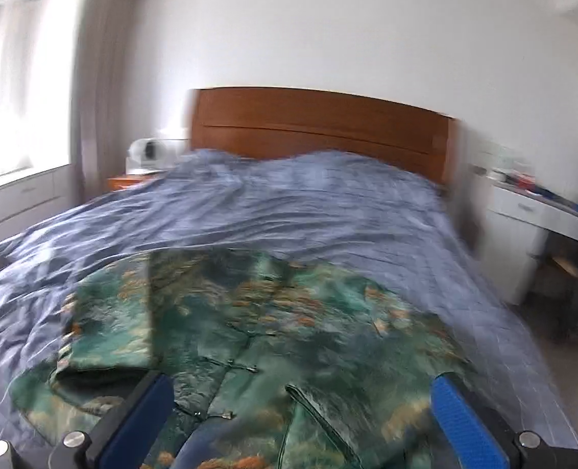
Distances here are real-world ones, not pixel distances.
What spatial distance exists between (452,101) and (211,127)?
64.84 inches

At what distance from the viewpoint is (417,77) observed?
1.792 meters

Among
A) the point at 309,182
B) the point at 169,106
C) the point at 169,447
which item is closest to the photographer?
the point at 169,447

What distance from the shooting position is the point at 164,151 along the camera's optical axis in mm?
2296

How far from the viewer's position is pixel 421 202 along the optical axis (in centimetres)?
145.3

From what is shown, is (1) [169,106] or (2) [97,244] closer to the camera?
(2) [97,244]

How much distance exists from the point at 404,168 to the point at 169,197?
1.394 m

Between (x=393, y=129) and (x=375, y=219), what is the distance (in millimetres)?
872

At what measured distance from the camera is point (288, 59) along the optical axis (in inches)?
75.70

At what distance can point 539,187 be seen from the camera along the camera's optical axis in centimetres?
170.1

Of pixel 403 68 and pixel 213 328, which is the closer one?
pixel 213 328

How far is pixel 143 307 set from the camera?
45.0 centimetres

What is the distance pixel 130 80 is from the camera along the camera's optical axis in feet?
7.116

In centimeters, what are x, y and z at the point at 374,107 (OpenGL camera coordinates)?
(51.9, 81.4, -181.4)

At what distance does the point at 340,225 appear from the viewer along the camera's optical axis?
3.729ft

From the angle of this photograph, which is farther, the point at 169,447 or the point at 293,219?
the point at 293,219

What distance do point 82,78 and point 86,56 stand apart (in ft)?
0.588

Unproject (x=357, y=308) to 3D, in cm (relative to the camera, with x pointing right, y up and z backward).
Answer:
(12.9, -13.8, -56.5)

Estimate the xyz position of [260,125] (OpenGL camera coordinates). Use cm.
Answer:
(-18.9, 72.7, -198.1)

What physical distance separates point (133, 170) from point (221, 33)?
1214 millimetres

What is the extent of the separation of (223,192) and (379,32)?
152.8 cm

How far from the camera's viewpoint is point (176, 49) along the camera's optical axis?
202.3 centimetres

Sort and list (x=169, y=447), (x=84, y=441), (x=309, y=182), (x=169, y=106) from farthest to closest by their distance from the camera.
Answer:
(x=169, y=106), (x=309, y=182), (x=169, y=447), (x=84, y=441)
